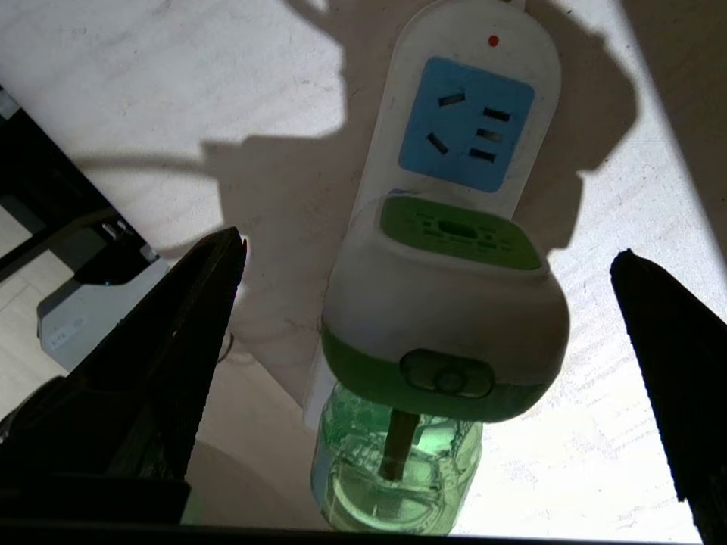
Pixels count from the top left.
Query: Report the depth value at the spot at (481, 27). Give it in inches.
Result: 5.7 inches or so.
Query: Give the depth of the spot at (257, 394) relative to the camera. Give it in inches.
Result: That's 48.6 inches.
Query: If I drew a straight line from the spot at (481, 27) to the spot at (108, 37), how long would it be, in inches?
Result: Somewhere around 4.8 inches.
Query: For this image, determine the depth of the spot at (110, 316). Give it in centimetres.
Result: Around 85.5 centimetres.
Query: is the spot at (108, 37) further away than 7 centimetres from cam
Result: Yep.
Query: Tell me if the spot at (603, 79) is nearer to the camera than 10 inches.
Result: Yep.
